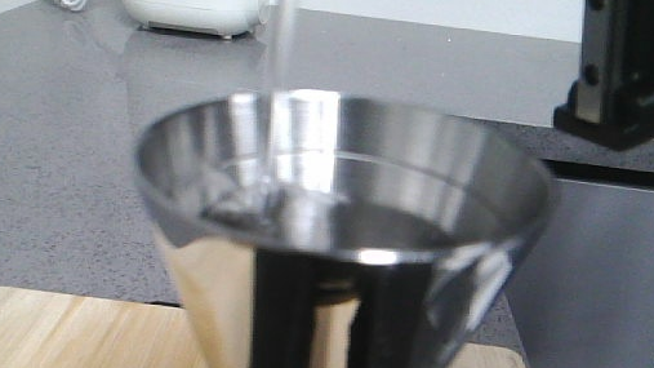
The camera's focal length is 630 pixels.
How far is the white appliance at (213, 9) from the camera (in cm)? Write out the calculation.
True size ~ 21.2 cm
Opposite edges: (125, 9), (267, 9)
Apparent size = 267 - 125 = 142 px
Depth = focal length * true size / apparent size = 630 * 21.2 / 142 = 94.1 cm
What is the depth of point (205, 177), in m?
0.089
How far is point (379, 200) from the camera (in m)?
0.115
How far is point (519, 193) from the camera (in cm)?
9.3
